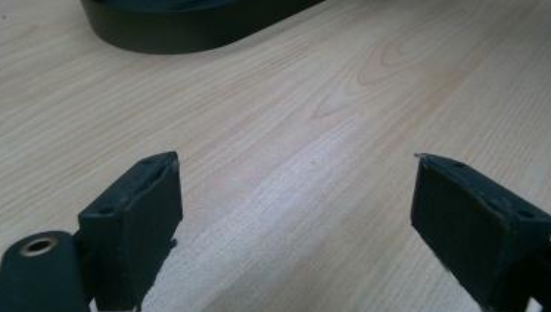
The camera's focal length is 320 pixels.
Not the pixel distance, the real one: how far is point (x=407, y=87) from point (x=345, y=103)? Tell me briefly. About 4.6cm, straight-line.
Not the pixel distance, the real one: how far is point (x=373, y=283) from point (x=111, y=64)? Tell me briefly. About 21.4cm, straight-line.
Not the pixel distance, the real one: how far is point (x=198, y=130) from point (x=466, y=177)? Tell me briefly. About 13.8cm, straight-line.
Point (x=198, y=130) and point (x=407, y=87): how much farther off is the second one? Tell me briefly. The gap is 3.0cm.
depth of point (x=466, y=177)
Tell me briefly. Approximately 7.8cm.
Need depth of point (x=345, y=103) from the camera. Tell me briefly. Around 20.0cm.
